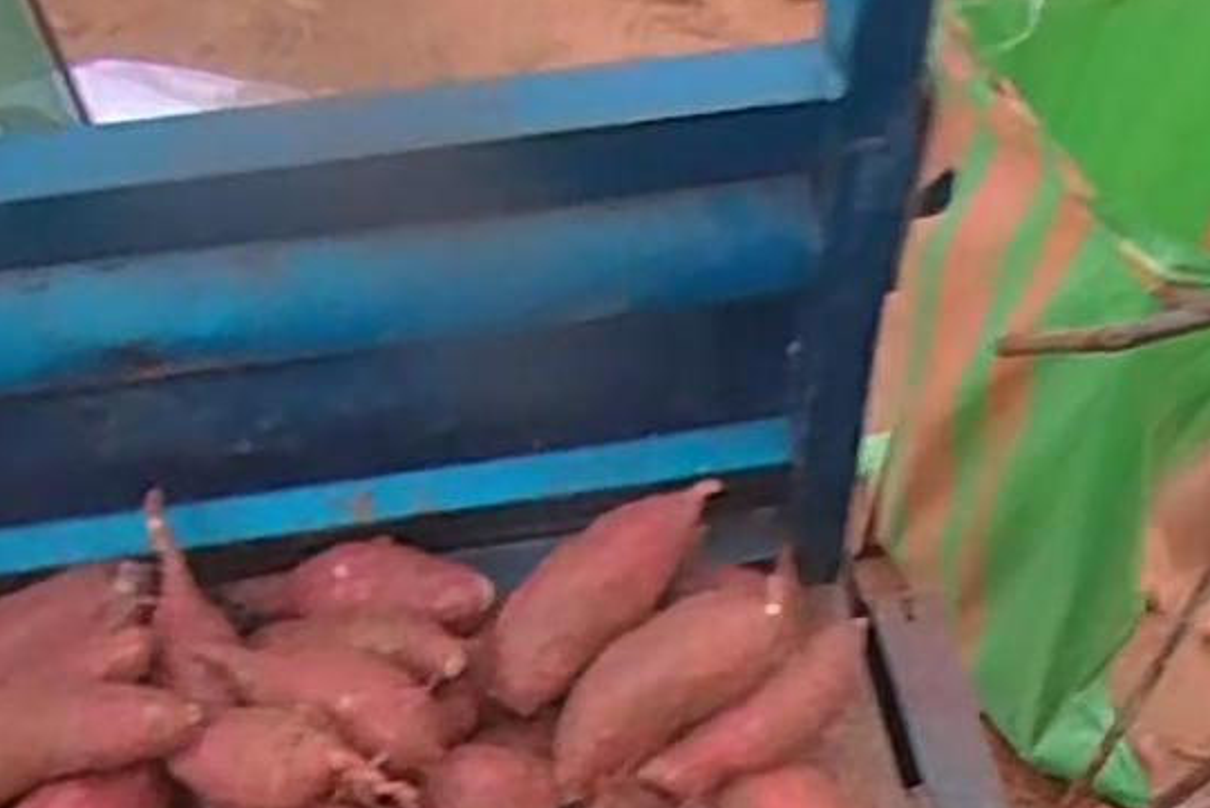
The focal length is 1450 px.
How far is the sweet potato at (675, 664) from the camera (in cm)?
62.7
